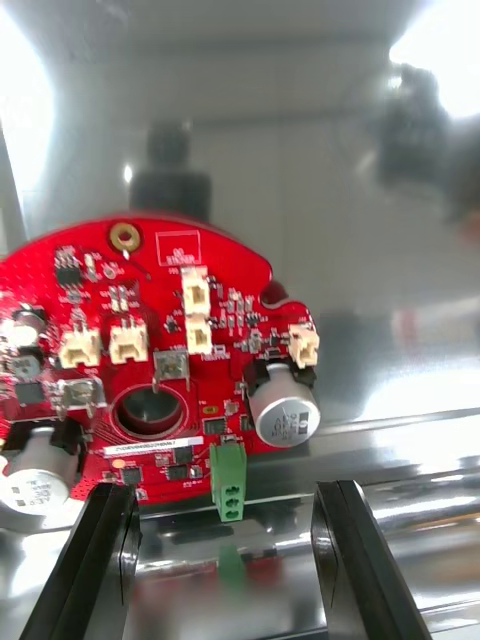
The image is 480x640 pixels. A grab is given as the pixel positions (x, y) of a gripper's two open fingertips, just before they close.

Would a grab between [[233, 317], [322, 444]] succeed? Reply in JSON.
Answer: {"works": true}

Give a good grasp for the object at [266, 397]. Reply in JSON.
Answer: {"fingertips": [[203, 384], [348, 378]]}

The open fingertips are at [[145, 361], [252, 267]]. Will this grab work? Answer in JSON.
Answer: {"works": false, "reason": "slips"}

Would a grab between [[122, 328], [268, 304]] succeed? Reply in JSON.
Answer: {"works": true}

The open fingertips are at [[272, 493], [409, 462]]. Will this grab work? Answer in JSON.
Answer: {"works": false, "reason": "misses"}

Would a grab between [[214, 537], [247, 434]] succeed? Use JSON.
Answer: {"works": false, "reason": "blocked"}

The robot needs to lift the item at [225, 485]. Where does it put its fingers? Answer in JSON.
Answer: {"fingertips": [[173, 476], [275, 471]]}

